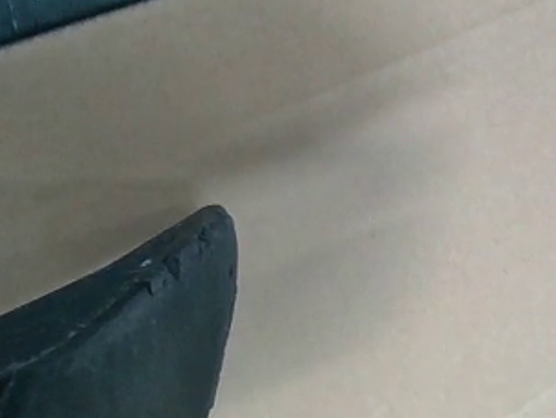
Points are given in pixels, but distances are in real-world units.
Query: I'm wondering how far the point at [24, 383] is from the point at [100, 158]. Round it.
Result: Approx. 8 cm.
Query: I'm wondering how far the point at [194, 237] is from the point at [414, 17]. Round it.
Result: Approx. 7 cm.
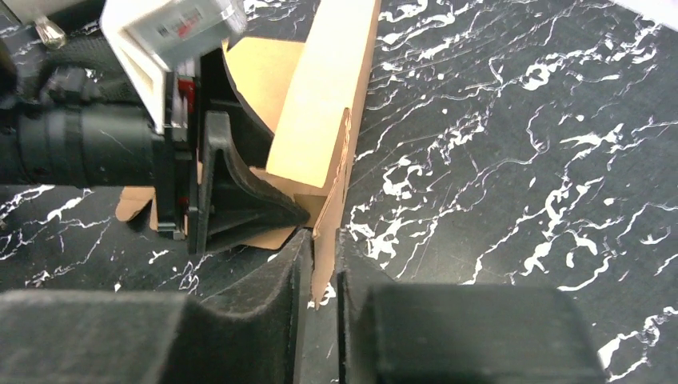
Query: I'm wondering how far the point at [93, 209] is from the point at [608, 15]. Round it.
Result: Approx. 58 cm.
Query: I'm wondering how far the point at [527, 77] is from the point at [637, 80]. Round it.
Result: Approx. 11 cm.
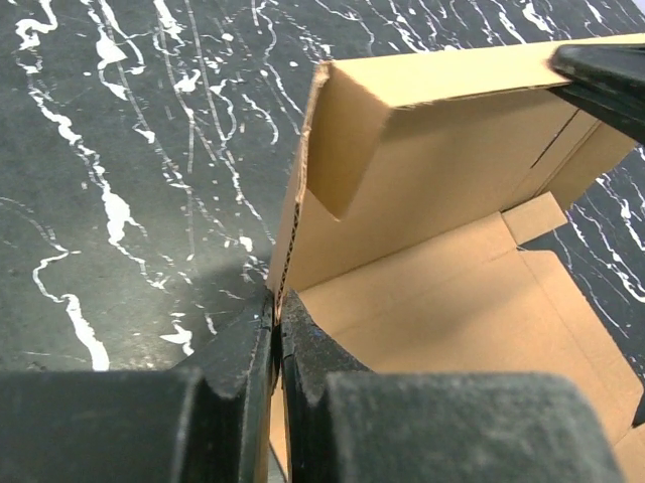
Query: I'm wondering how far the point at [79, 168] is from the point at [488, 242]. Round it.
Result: Approx. 26 cm.
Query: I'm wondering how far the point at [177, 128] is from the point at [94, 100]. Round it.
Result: Approx. 5 cm.
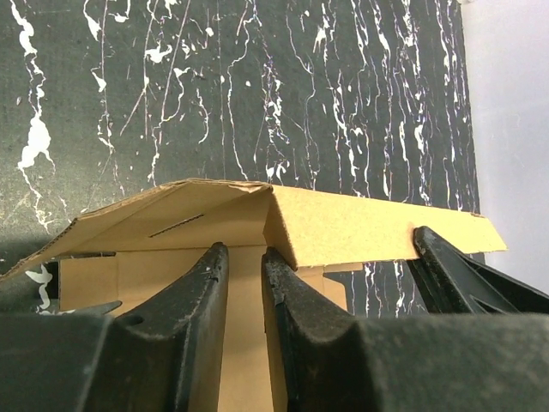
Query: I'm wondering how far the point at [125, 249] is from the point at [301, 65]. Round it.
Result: Approx. 24 cm.
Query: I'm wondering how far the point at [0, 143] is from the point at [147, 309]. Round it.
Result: Approx. 15 cm.
